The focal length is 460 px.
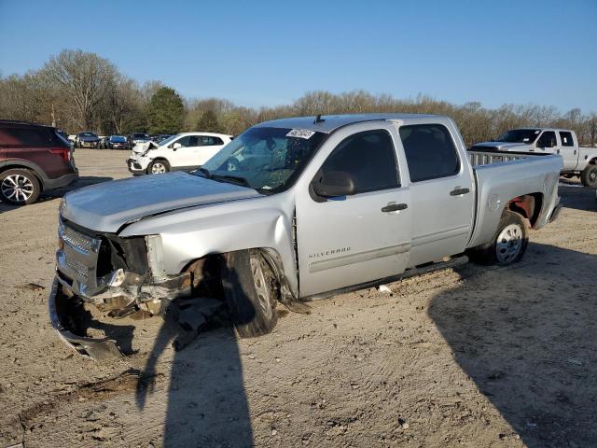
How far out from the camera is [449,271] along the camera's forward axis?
5.93 m

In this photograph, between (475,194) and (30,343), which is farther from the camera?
(475,194)

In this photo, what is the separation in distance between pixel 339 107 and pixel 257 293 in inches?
1619

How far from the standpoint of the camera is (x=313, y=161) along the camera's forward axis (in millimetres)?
4066

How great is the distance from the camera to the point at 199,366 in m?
3.50

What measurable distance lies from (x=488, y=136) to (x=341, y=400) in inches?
1203

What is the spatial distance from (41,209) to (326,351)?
29.5 ft

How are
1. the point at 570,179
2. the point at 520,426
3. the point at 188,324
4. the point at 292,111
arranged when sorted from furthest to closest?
the point at 292,111 → the point at 570,179 → the point at 188,324 → the point at 520,426

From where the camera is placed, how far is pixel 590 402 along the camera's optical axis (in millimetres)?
3082

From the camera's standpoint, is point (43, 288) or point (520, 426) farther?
point (43, 288)

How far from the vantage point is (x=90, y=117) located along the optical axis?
6525 cm

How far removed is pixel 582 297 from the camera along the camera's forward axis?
16.4ft

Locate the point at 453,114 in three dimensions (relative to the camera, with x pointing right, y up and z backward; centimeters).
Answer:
(1070, 755, -3186)

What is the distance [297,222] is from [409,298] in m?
1.82

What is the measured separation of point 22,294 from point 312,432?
3.80 metres

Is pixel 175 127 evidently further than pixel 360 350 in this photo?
Yes

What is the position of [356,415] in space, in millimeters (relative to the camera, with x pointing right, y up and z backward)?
(370, -1217, -2938)

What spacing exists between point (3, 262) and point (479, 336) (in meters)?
5.97

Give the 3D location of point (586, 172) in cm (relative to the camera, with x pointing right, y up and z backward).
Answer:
(1026, 185, -1650)

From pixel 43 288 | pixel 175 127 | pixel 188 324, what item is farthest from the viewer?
pixel 175 127

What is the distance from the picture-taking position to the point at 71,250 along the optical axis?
12.4 feet

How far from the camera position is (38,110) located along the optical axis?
5888cm

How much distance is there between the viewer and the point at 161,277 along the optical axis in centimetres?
346
